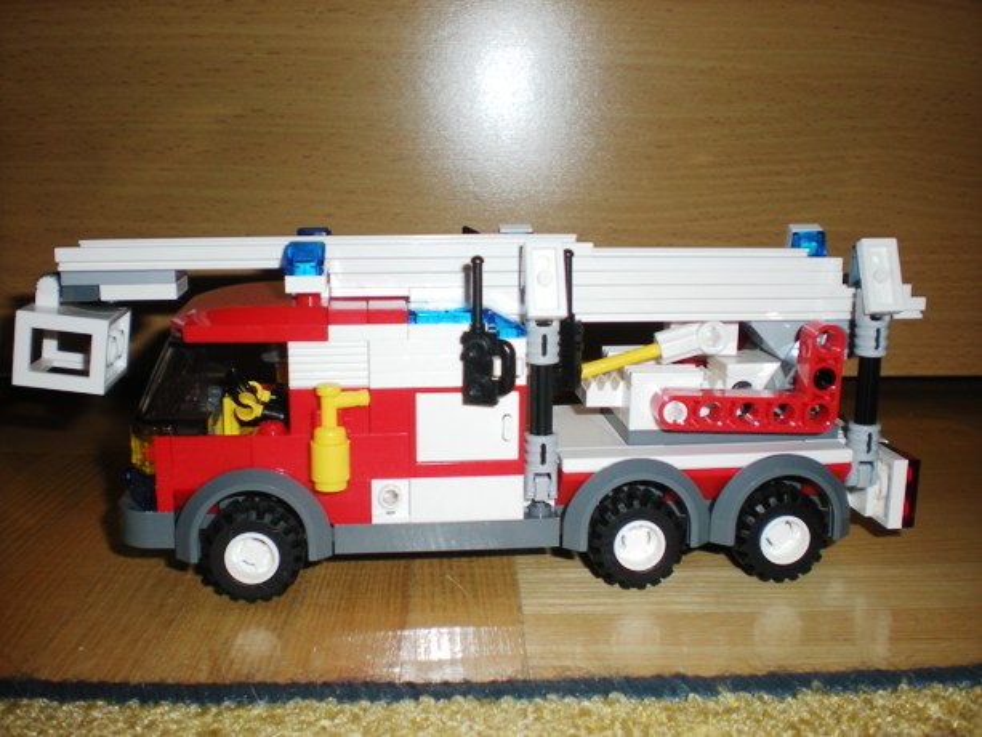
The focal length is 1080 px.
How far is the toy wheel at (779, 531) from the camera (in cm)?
23.7
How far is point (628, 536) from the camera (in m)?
0.227
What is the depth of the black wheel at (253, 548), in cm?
22.3
